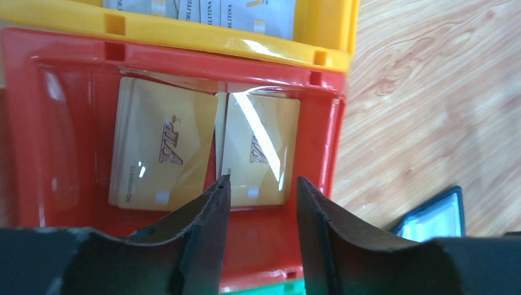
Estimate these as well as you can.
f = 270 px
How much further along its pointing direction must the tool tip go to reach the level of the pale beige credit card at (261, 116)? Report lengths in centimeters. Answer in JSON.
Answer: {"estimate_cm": 6.3}
